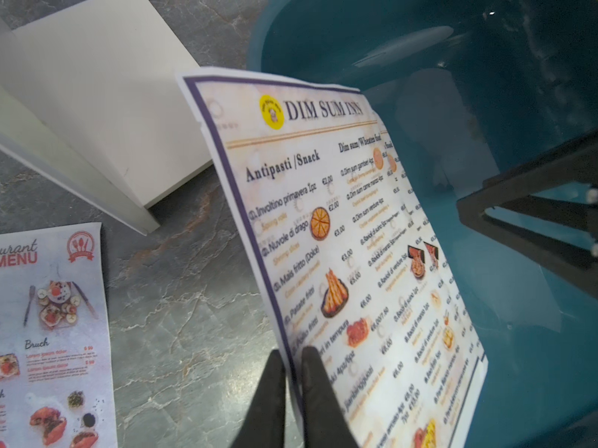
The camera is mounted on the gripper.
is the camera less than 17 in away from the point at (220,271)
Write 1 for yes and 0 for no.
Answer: 1
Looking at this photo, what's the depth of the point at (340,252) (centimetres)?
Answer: about 11.9 cm
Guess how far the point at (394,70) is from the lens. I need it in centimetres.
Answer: about 20.9 cm
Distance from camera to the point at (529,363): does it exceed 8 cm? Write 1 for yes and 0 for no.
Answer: 1
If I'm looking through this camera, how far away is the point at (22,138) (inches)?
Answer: about 2.5 in
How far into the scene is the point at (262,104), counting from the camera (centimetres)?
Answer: about 9.9 cm
